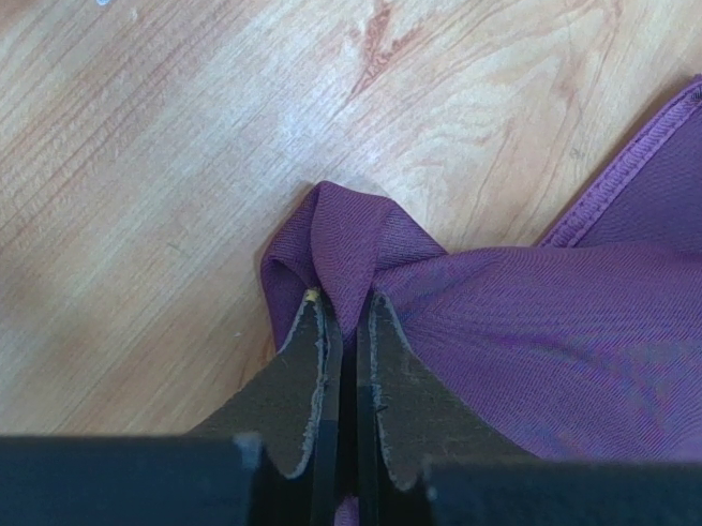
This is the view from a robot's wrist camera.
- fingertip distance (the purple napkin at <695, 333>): 8.4 cm
